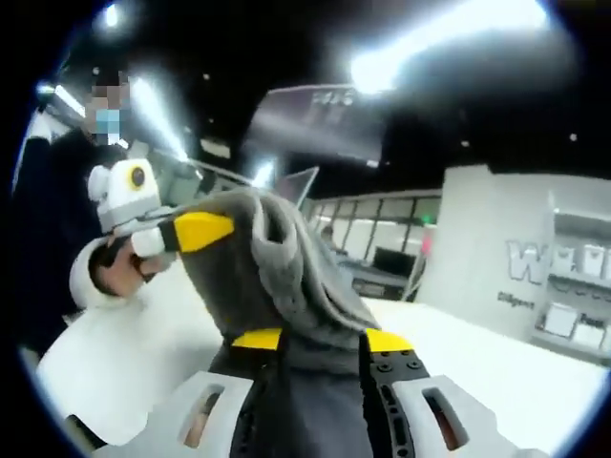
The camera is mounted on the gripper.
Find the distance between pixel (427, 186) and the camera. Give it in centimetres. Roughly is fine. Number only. 342
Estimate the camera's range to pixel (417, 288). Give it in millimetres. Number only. 2577
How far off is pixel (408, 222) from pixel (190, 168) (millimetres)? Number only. 4969
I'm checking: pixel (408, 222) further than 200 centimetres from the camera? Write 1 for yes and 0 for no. 1
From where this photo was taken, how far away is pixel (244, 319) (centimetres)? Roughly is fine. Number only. 17
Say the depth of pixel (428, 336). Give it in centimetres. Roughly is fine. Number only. 44
